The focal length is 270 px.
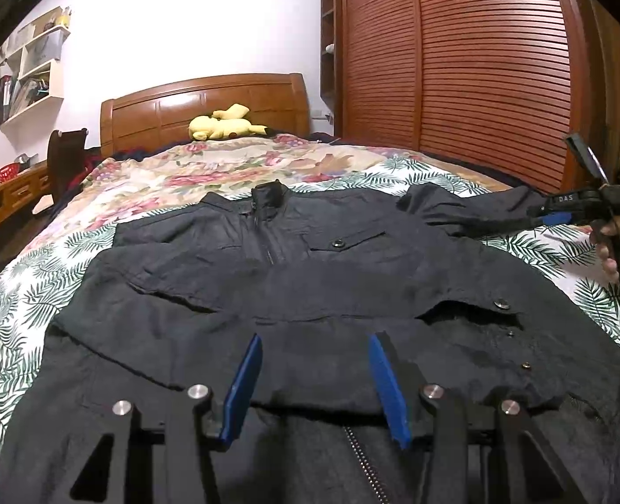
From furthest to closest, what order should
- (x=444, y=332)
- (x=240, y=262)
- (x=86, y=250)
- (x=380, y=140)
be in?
(x=380, y=140), (x=86, y=250), (x=240, y=262), (x=444, y=332)

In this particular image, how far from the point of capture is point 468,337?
0.564 feet

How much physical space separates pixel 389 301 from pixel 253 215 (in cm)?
28.4

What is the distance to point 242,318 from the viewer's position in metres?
0.209

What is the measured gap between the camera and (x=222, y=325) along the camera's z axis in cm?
19.9

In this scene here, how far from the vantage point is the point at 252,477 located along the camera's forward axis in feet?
0.302

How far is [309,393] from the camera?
135 mm

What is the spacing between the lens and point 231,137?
4.860ft

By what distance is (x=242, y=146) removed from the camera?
4.506 feet

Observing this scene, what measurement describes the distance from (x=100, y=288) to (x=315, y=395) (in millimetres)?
259

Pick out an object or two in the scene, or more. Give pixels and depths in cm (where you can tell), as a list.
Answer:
- bedspread (13, 329)
- buttoned cuff (503, 304): 19.1 cm
- yellow plush toy (222, 126): 144.9 cm
- desk (4, 197)
- black jacket (321, 285): 24.8 cm
- wooden headboard (202, 104): 149.9 cm

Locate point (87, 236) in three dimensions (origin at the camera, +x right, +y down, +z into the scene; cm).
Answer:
(-49.4, -4.5, 44.6)

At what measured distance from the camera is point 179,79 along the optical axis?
142.7 cm

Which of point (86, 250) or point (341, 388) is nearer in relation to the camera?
point (341, 388)

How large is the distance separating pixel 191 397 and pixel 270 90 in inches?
79.18

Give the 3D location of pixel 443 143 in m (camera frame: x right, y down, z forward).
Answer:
(0.532, -0.446, 0.932)

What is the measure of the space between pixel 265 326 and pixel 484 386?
16.0 cm

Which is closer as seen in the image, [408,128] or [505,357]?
[505,357]
